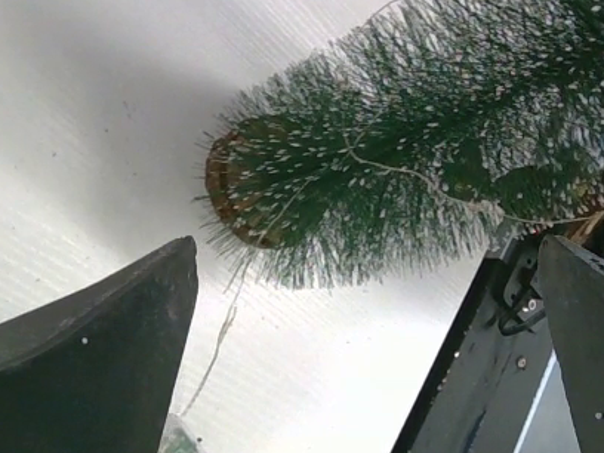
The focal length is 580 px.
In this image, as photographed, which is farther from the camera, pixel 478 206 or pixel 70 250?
pixel 70 250

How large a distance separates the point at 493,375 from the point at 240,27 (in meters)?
0.369

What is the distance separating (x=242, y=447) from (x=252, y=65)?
25.3 centimetres

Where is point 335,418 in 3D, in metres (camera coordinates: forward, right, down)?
(0.434, 0.026, 0.139)

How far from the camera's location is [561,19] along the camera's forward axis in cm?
19.2

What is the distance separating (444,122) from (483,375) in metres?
0.346

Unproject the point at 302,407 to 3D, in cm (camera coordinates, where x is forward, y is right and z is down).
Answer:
(41.9, 0.2, 12.6)

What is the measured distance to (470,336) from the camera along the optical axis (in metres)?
0.504

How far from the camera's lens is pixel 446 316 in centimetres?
49.4

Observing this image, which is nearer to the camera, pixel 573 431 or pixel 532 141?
pixel 532 141

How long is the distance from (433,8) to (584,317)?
0.165 m

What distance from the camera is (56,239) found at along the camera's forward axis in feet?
1.102

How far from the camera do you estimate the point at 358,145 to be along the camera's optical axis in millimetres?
256

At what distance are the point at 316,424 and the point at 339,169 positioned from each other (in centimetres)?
23.2

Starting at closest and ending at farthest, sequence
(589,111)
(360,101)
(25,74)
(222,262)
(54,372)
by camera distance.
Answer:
1. (54,372)
2. (589,111)
3. (360,101)
4. (25,74)
5. (222,262)

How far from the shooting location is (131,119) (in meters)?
0.354

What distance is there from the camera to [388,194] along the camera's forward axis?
25.5 cm

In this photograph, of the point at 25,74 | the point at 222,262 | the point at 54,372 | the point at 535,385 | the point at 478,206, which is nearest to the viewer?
the point at 54,372

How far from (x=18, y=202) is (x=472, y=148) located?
0.240 meters

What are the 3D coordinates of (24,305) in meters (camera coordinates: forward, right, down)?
(0.329, -0.145, 0.041)

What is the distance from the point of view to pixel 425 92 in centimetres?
23.8

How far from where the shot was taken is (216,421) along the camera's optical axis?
0.386 metres
